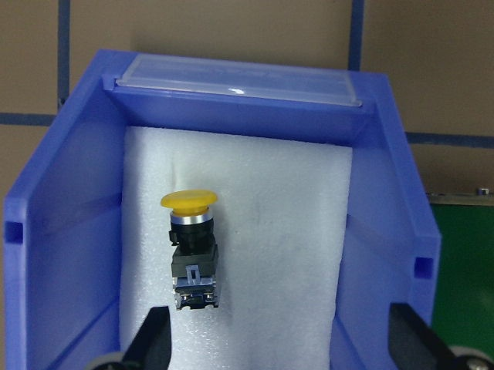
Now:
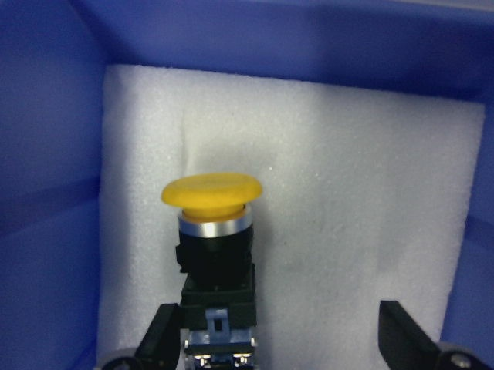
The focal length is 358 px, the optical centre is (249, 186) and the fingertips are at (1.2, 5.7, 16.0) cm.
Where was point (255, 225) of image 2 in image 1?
[215, 219]
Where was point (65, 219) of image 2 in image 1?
[103, 218]
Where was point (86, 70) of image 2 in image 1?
[116, 132]
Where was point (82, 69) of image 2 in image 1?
[114, 132]
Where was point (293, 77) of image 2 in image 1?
[237, 133]
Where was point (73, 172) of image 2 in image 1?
[107, 190]
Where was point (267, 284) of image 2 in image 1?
[226, 257]
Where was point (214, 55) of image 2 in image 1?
[190, 122]
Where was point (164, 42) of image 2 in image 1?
[161, 115]
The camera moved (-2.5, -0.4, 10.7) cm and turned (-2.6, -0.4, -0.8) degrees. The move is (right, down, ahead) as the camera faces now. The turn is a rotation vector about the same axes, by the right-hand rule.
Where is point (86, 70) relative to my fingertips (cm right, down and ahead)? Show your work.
In image 1: (116, 132)
Lens distortion: small
Corrected for the turn = (116, 132) rotated by (2.6, 0.4, 0.8) degrees = (119, 114)
Disparity in y = 114 - 70 = 44 px
Pixels from centre = 114 - 186 = -72 px
Depth = (focal length * move down - pixels from centre * move ahead) / disparity = (358 * (-0.4) - (-72) * 10.7) / 44 = (-143.2 - (-770.4)) / 44 = 627.2 / 44 = 14.3 cm
Right of the camera = (x - centre x) * depth / focal length = (86 - 249) * 14.3 / 358 = -6.5 cm
Down from the camera = (y - centre y) * depth / focal length = (70 - 186) * 14.3 / 358 = -4.6 cm
From the fingertips = (right, down, depth) - fingertips = (-6.5, -4.6, 14.3) - (1.2, 5.7, 16.0) = (-7.7, -10.3, -1.7) cm
Would closing now pinch that exact spot? no
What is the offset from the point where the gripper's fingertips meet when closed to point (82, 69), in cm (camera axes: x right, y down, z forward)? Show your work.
In image 1: (114, 132)
Lens distortion: small
Corrected for the turn = (114, 132) rotated by (2.6, 0.4, 0.8) degrees = (117, 114)
Disparity in y = 114 - 69 = 45 px
Pixels from centre = 114 - 186 = -72 px
Depth = (focal length * move down - pixels from centre * move ahead) / disparity = (358 * (-0.4) - (-72) * 10.7) / 45 = (-143.2 - (-770.4)) / 45 = 627.2 / 45 = 13.9 cm
Right of the camera = (x - centre x) * depth / focal length = (82 - 249) * 13.9 / 358 = -6.5 cm
Down from the camera = (y - centre y) * depth / focal length = (69 - 186) * 13.9 / 358 = -4.5 cm
From the fingertips = (right, down, depth) - fingertips = (-6.5, -4.5, 13.9) - (1.2, 5.7, 16.0) = (-7.7, -10.2, -2.1) cm
Would closing now pinch that exact spot? no
